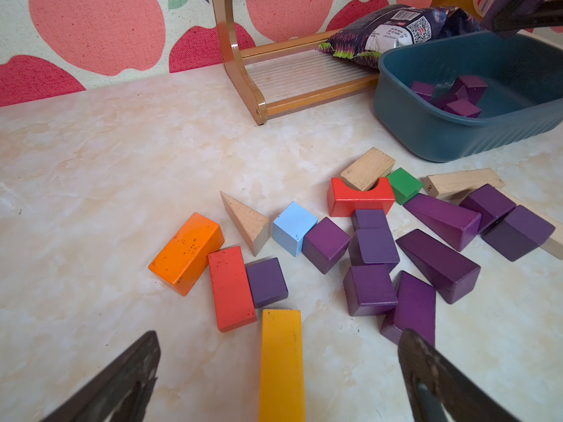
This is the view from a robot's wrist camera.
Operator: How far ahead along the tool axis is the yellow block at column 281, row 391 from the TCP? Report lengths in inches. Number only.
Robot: 0.9
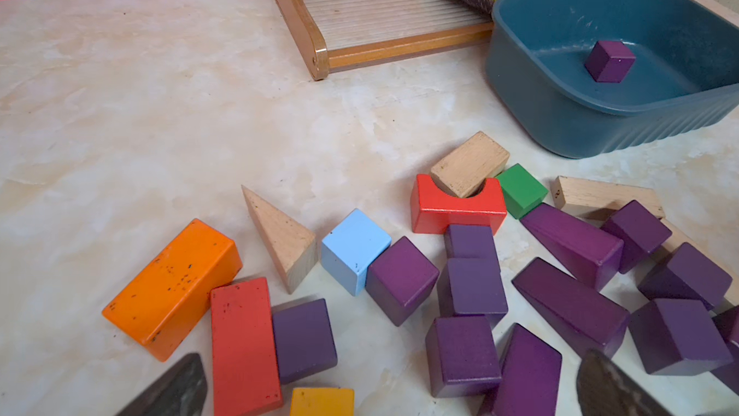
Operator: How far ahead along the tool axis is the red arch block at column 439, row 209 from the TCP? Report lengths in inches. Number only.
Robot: 5.2
